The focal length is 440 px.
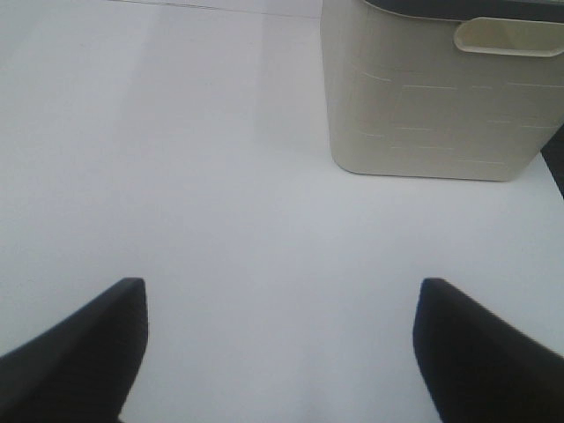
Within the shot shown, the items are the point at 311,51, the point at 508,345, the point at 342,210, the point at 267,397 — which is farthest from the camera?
the point at 311,51

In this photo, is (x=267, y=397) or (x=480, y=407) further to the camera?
(x=267, y=397)

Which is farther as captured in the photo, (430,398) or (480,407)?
(430,398)

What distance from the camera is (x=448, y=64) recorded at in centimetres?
36.8

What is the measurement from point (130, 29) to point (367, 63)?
1.356 feet

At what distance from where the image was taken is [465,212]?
0.465 m

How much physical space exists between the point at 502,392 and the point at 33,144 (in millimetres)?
519

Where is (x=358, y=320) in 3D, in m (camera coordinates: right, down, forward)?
(0.065, 0.106, 0.379)

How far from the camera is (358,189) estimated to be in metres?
0.478

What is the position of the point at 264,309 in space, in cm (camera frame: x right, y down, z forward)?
(-1.5, 9.8, 38.0)

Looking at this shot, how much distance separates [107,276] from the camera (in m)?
0.390

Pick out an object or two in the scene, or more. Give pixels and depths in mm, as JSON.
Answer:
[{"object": "beige bin", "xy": [432, 98], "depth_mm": 400}]

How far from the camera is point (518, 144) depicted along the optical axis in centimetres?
44.3

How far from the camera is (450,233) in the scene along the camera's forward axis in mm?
447

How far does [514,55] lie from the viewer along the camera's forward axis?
35.7 cm

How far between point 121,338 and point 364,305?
12.36 inches

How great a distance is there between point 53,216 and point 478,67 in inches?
16.00

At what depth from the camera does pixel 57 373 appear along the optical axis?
0.074 metres
